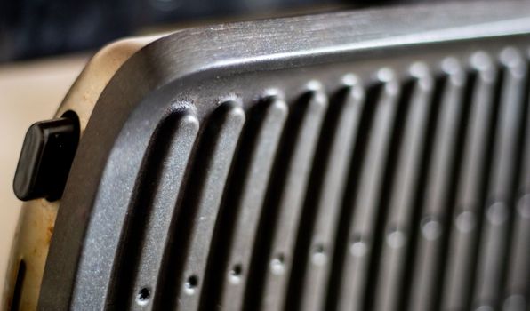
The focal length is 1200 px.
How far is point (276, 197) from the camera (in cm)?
33.0
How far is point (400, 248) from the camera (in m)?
0.38
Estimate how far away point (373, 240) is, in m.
0.36
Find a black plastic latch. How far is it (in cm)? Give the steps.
Pixel: (46, 159)
Endpoints: (27, 200), (65, 117)
Apparent size = √((65 - 27)² + (200 - 117)²) = 91 px
Physical size ≈ 2.2 cm
Depth = focal length · physical size / apparent size = 1200 · 2.2 / 91 = 29.0 cm
